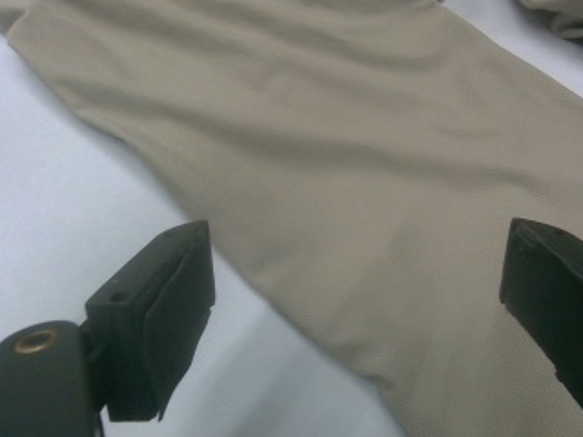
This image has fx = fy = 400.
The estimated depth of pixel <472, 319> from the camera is thirteen centimetres.
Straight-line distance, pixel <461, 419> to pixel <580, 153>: thirteen centimetres.
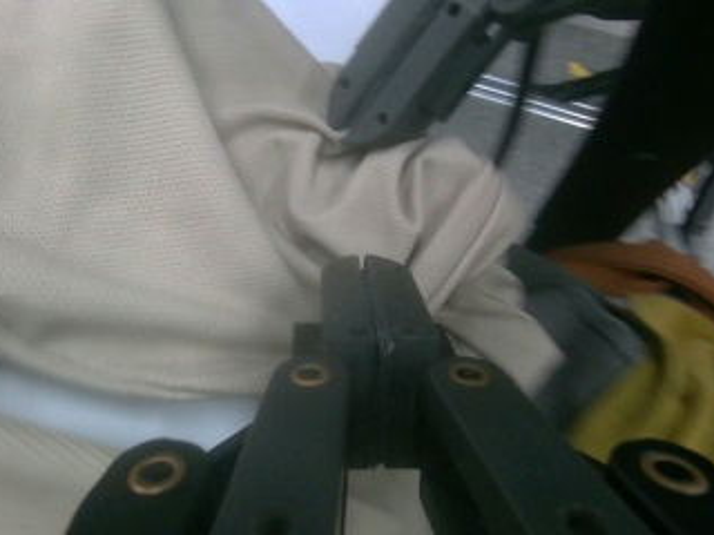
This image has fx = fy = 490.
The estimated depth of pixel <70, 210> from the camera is nine centimetres.
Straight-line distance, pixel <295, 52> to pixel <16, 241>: eight centimetres.
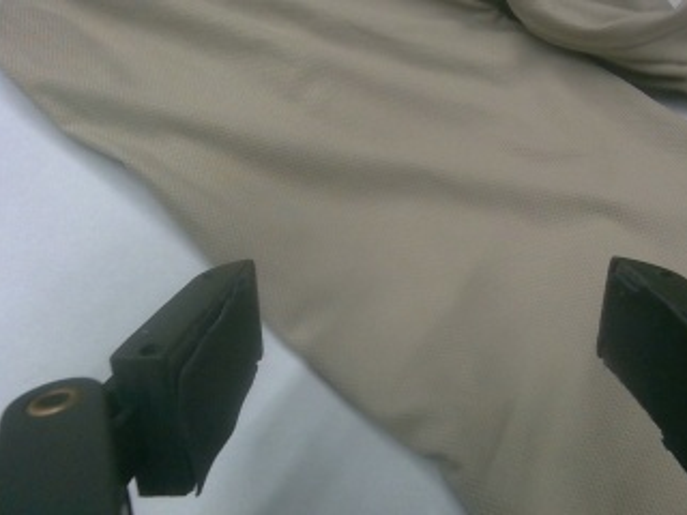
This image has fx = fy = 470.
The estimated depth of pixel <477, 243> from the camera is fifteen centimetres.
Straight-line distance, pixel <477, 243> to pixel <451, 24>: twelve centimetres.
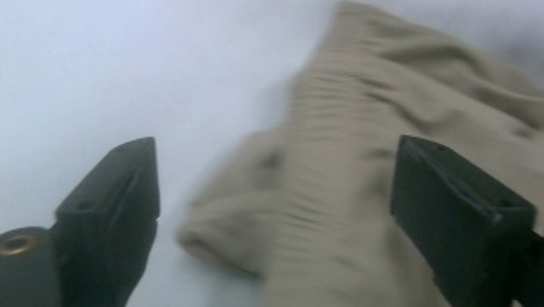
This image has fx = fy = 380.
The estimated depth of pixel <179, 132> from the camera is twenty-one centimetres.
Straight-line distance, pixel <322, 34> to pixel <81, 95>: eighteen centimetres.
